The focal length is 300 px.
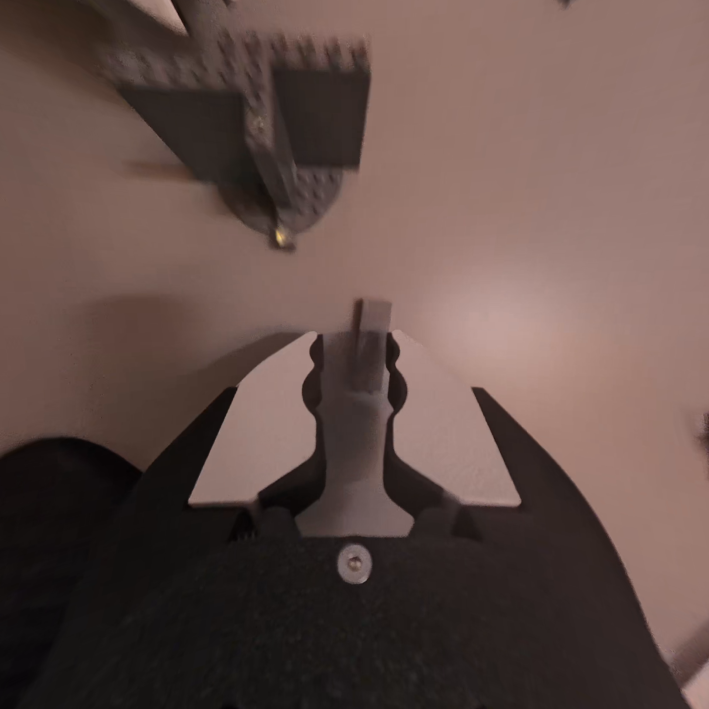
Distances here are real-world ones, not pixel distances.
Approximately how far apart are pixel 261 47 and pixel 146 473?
12.4 cm

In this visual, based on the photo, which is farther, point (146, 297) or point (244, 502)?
point (146, 297)

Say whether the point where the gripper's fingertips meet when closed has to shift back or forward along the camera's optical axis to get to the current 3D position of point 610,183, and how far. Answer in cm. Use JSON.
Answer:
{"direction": "forward", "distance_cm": 2.0}

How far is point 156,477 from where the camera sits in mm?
67

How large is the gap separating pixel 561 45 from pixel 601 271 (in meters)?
0.120

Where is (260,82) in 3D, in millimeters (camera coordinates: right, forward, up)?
(-29, 92, 84)

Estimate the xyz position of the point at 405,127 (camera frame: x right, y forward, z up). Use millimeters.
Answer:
(27, 155, 118)

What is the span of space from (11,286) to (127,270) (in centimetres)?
5.7

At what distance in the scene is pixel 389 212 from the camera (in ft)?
0.521

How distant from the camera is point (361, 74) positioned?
9.6 centimetres

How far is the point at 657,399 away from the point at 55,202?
0.346 m

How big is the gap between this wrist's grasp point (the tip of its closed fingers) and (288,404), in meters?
0.065

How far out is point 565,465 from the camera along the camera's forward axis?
0.178 metres

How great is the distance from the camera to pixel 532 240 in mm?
165

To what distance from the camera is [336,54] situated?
0.093 meters

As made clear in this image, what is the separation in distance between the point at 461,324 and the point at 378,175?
0.092m

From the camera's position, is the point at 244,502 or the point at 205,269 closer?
the point at 244,502

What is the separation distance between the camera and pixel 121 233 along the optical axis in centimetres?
15.1

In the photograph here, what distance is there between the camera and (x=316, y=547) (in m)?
0.052

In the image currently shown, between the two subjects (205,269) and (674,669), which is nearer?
(205,269)

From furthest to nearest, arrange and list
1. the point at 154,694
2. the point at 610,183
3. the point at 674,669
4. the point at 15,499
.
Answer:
the point at 674,669, the point at 610,183, the point at 15,499, the point at 154,694

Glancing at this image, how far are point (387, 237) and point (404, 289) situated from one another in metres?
0.029

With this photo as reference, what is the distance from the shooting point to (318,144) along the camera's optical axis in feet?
0.433

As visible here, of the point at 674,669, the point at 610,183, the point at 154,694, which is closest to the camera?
the point at 154,694

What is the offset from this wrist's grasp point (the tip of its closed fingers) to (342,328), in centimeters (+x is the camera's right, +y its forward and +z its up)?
(-0.7, 1.9, 0.6)

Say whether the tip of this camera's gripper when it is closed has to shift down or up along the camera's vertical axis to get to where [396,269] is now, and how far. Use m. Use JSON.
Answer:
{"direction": "up", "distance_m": 0.038}

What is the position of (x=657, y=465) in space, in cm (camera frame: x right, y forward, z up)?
(18.5, 18.1, -6.8)
